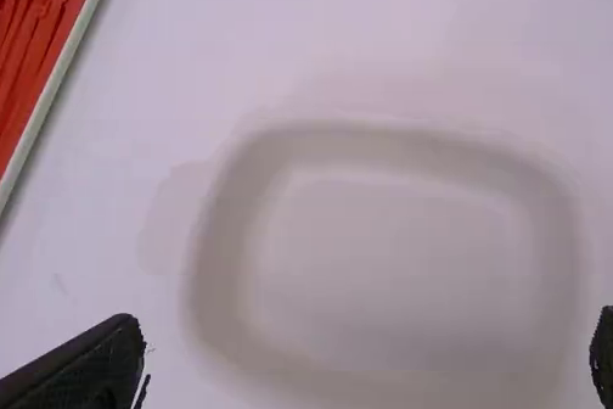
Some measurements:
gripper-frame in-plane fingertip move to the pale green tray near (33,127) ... 8.5 inches to the left, then 1.5 inches down.
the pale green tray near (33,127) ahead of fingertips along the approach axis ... 8.4 inches.
